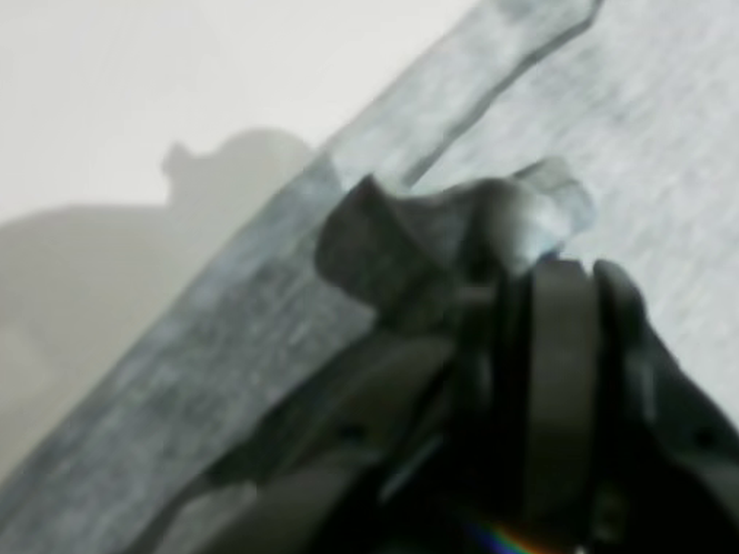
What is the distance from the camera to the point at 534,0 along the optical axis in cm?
19.5

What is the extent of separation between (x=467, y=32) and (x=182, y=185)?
7.4cm

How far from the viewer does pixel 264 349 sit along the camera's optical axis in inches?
6.50

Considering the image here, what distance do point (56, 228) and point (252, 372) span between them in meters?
0.04

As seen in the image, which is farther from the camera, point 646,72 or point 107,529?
point 646,72

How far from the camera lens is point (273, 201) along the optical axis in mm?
169

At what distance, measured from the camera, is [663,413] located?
0.278 ft

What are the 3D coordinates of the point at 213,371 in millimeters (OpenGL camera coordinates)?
(-29, -18, -162)

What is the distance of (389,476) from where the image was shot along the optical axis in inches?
3.27

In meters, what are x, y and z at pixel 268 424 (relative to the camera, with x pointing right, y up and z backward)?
(-0.019, -0.030, -0.164)

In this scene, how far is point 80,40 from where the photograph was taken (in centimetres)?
15.6

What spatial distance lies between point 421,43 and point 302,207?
48mm

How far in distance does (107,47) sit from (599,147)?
0.11m

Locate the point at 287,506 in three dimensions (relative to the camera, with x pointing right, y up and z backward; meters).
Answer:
(-0.007, -0.022, -0.077)

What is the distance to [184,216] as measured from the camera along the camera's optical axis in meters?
0.16

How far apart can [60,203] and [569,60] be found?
119 millimetres

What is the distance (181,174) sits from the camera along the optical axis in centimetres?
16.2

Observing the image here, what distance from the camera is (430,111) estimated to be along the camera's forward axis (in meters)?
0.18
